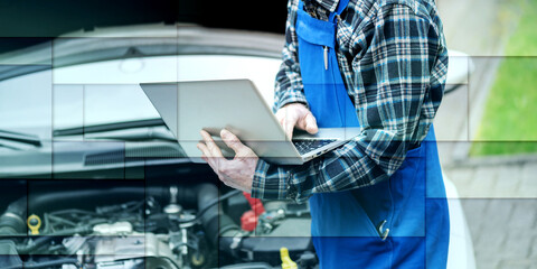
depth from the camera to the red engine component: 2.06 m
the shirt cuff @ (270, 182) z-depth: 1.60 m
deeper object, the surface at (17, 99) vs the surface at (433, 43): The surface at (17, 99)
